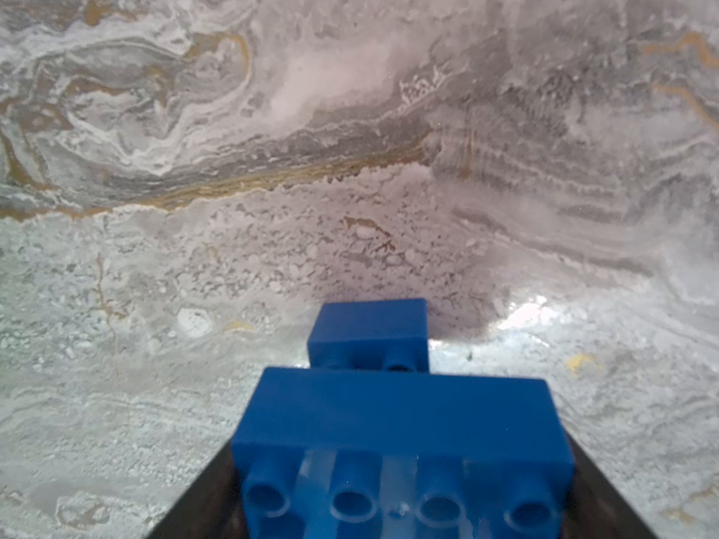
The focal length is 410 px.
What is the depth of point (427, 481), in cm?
7.3
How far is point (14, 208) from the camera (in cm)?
12.0
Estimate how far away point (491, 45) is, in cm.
10.2
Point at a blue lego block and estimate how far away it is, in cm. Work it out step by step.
Position in the image: (419, 468)
Edges: (236, 464), (568, 484)
Apparent size = √((568 − 236)² + (484 − 464)²) = 333 px
True size ≈ 6.3 cm
Depth = focal length × true size / apparent size = 410 × 6.3 / 333 = 7.8 cm
